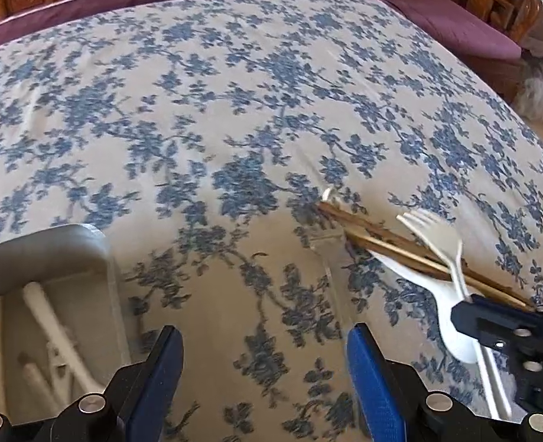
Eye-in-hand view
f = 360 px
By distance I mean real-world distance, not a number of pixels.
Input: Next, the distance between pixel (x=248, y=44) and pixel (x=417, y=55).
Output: 10.1 inches
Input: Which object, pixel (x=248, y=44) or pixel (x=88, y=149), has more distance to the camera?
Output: pixel (x=248, y=44)
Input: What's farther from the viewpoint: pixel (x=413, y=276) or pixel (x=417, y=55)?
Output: pixel (x=417, y=55)
